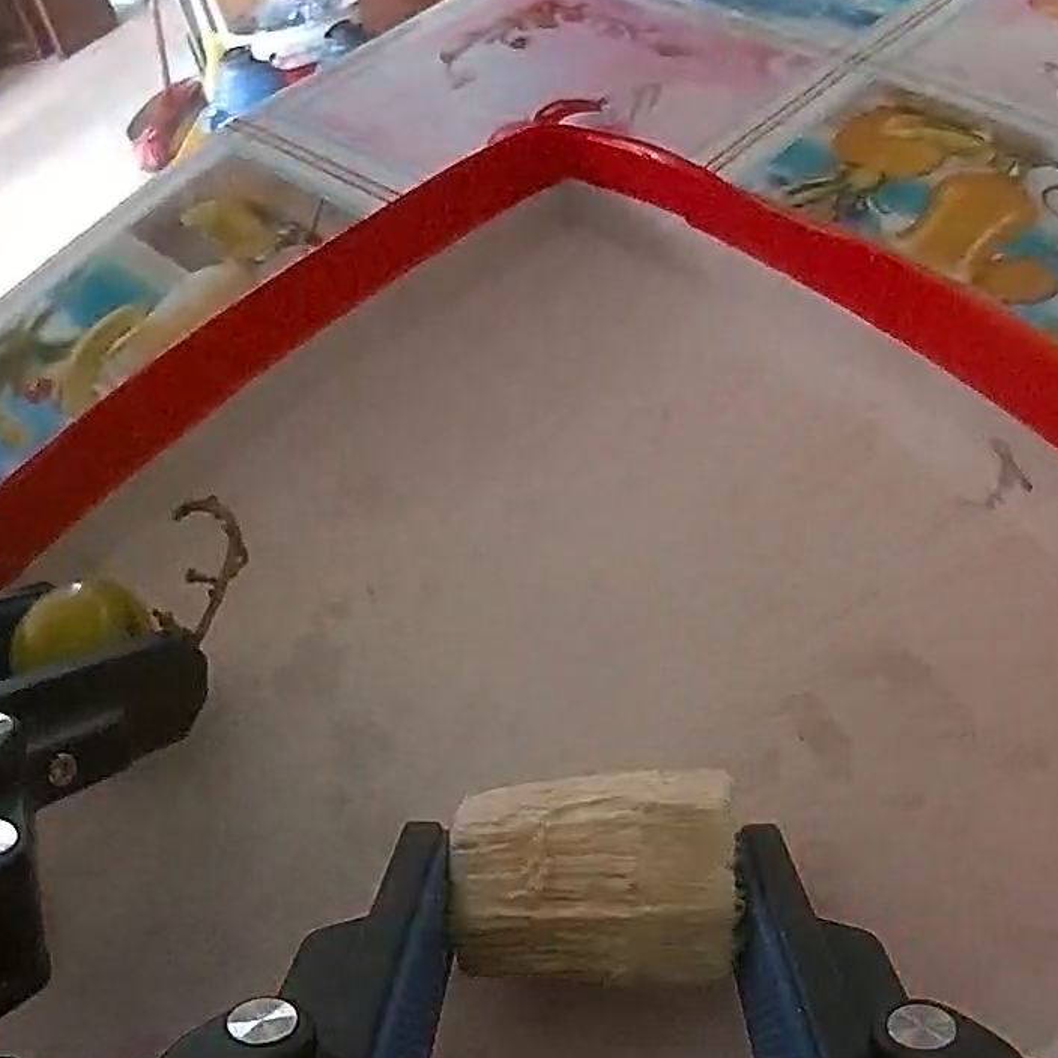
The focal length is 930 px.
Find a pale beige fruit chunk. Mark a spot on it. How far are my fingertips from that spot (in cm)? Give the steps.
Where the fingertips would meet: at (587, 864), depth ≈ 12.9 cm
Pale beige fruit chunk: at (600, 878), depth ≈ 10.7 cm
Forward = object depth - fingertip depth = 10.7 - 12.9 = -2.2 cm
Right of the fingertips ≈ 0.1 cm
Down from the fingertips ≈ -0.5 cm
Straight-line distance = sqrt(forward^2 + right^2 + down^2) = sqrt((-2.2)^2 + 0.1^2 + (-0.5)^2) = 2.3 cm
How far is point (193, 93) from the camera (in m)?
1.79
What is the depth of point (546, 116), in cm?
25.0
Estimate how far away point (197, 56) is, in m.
1.68
